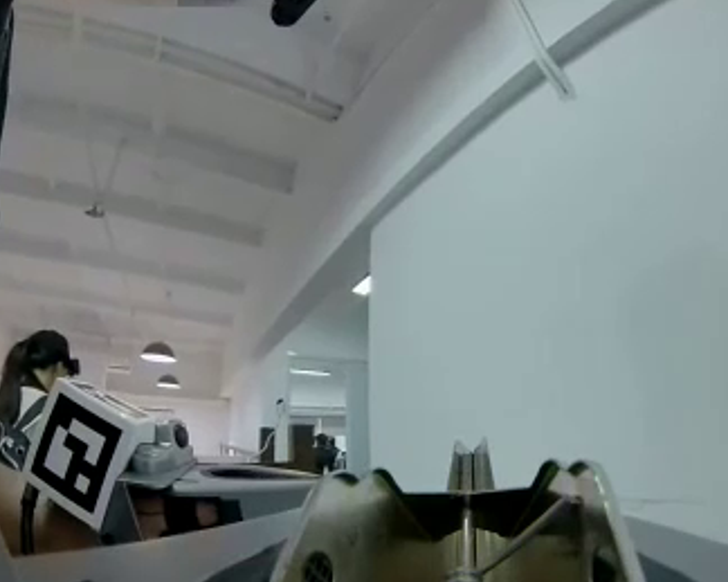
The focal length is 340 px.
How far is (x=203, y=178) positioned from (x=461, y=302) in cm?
367.2

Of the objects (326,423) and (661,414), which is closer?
(661,414)

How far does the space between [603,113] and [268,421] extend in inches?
190.92

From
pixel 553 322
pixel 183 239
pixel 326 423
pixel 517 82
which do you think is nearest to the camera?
pixel 553 322

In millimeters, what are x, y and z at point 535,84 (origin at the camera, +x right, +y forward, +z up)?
(457, 828, 616)

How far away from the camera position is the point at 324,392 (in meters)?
5.280

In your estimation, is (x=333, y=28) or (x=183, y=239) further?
(x=183, y=239)

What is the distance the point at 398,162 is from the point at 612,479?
1306mm

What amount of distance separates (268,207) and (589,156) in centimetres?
394.4

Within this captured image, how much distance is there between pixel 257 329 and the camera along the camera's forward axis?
3.894m

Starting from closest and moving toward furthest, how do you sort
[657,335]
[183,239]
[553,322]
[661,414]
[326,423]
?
[661,414] → [657,335] → [553,322] → [183,239] → [326,423]

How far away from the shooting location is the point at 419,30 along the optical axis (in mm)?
1590

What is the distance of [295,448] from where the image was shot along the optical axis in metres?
2.186

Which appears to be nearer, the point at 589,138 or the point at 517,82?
the point at 589,138

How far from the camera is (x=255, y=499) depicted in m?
0.183

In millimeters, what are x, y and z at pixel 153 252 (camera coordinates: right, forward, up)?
(-3179, 5026, 617)

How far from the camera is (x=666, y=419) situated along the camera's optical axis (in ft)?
1.258

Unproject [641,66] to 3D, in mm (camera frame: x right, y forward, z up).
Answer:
(579, 536, 541)

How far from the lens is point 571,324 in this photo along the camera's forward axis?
1.964 feet

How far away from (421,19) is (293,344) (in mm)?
4396

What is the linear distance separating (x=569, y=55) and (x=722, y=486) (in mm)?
1054

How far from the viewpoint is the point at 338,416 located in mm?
5266

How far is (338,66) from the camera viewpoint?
218.5cm
